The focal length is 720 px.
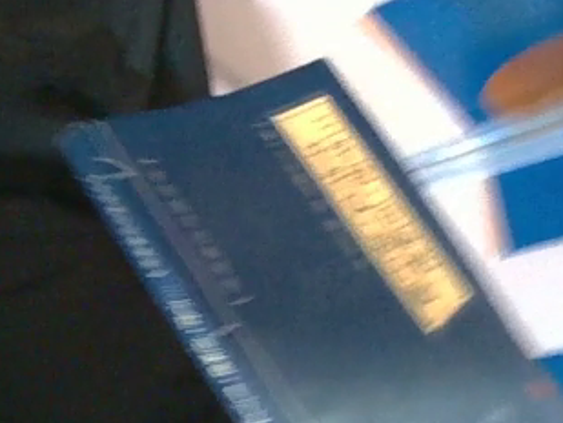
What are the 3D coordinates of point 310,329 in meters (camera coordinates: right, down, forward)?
(0.008, 0.033, 0.205)

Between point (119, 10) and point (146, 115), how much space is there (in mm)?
187

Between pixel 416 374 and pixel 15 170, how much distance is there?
0.652 ft

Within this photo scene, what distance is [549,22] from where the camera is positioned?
674mm

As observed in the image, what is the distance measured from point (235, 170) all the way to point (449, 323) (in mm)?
90

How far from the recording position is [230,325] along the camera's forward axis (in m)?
0.187

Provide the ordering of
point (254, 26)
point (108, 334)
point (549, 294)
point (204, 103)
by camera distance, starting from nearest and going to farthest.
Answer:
point (204, 103) < point (108, 334) < point (254, 26) < point (549, 294)

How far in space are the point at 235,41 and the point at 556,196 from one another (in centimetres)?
38.7

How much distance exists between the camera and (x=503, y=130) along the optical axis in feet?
2.685

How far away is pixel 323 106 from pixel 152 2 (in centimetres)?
17.2

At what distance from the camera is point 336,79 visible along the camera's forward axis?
281mm

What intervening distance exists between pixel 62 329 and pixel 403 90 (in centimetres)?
50.3

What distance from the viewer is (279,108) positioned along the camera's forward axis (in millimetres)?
251

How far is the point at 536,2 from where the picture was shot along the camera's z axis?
2.121 feet

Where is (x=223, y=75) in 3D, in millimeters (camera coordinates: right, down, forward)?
(-57, -130, 688)

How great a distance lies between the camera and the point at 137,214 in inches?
7.32

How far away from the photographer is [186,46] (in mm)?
415

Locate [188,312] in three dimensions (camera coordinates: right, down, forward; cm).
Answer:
(-2.4, 2.6, 18.2)

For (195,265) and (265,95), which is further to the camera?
(265,95)

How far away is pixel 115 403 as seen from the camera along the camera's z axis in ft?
1.125

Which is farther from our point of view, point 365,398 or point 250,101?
point 250,101

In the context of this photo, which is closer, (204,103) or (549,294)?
(204,103)

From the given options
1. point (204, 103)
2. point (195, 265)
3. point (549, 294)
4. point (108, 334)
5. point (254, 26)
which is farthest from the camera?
point (549, 294)
